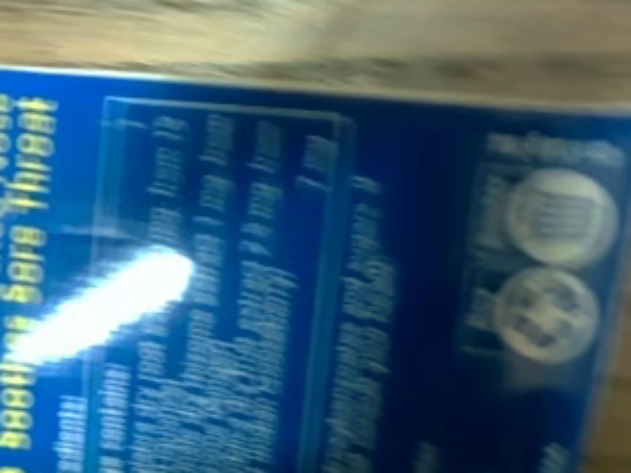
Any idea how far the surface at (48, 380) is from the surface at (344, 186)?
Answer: 3.7 cm
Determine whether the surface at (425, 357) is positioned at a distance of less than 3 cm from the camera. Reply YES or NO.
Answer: NO
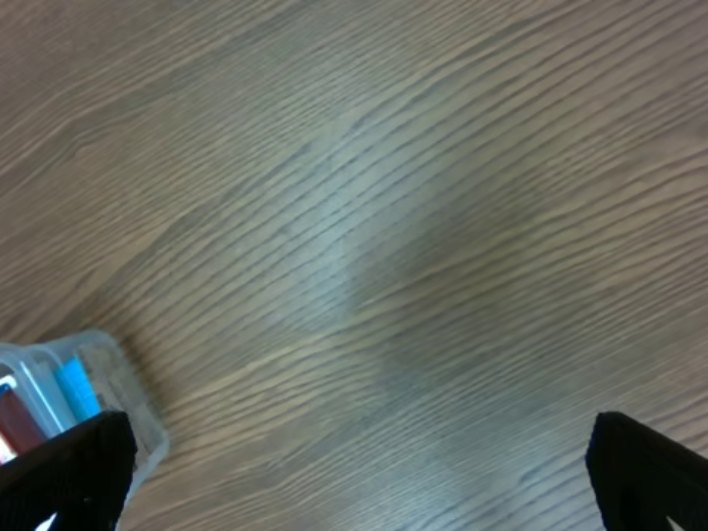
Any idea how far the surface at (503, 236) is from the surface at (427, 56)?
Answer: 13.5 cm
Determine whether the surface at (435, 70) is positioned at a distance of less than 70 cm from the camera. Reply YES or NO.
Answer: YES
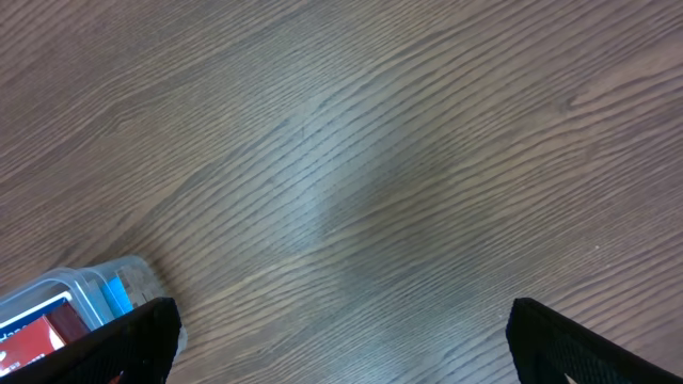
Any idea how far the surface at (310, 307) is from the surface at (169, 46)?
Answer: 30.1 cm
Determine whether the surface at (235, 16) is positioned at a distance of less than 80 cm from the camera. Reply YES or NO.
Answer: YES
